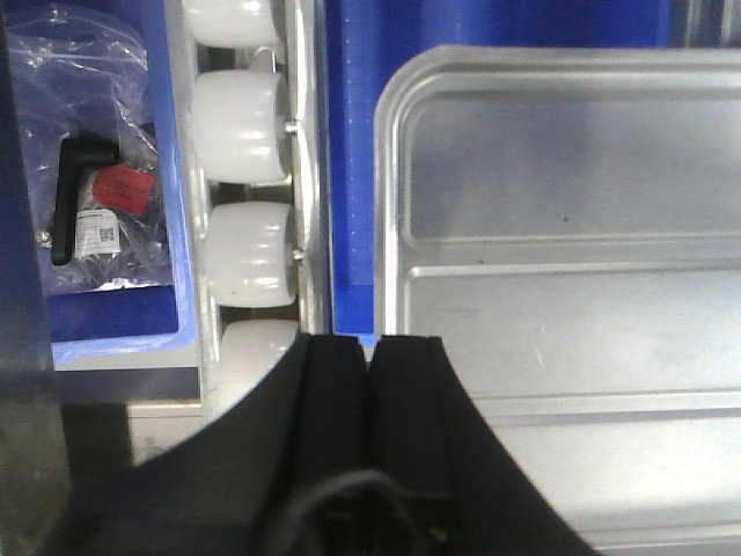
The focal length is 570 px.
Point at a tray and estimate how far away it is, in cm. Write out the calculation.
Position in the image: (557, 291)
Opposite edges: (376, 301), (733, 301)
Apparent size = 733 - 376 = 357 px
Real size ≈ 11.1 cm
Depth = focal length × real size / apparent size = 570 × 11.1 / 357 = 17.7 cm
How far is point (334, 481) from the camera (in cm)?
7.2
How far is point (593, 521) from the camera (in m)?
0.19
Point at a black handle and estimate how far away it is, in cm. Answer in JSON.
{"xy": [68, 191], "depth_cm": 61.8}
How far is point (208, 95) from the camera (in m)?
0.17
